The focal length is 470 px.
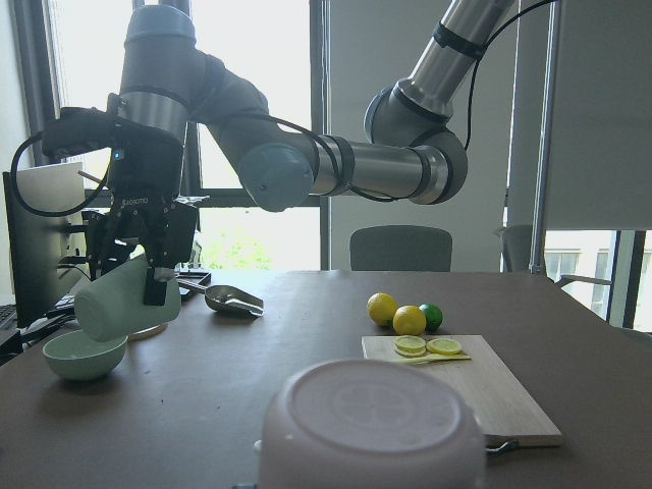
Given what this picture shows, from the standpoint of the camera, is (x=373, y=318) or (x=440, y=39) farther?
(x=373, y=318)

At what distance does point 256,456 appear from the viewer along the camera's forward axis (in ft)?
2.01

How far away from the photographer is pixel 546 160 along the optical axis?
4.883 feet

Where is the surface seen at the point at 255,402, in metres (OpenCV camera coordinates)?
(-0.111, 0.243, 0.741)

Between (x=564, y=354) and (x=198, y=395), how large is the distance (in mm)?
687

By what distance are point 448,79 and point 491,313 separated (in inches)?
23.92

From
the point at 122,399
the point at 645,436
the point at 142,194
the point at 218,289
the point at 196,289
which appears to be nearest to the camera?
the point at 142,194

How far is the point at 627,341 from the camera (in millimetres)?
972

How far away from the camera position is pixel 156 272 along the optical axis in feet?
1.48

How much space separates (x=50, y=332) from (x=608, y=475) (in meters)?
1.06

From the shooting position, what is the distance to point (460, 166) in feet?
2.53

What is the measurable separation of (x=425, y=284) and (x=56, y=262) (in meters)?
0.95

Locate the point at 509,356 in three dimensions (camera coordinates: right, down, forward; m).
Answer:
(0.351, 0.208, 0.907)

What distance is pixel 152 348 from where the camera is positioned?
94.2 cm

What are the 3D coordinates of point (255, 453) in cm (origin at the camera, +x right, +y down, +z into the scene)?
(-9.3, 27.0, 61.9)

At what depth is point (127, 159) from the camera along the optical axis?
0.47m

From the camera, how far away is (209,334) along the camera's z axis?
1.01 metres

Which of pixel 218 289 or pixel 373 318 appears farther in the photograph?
pixel 218 289

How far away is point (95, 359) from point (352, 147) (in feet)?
1.77

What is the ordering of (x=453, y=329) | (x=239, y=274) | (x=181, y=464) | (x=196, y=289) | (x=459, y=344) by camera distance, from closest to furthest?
(x=181, y=464), (x=459, y=344), (x=453, y=329), (x=196, y=289), (x=239, y=274)

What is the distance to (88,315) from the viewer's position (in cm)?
42.3

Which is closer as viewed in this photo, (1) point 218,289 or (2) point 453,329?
(2) point 453,329

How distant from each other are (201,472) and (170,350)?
1.270 ft
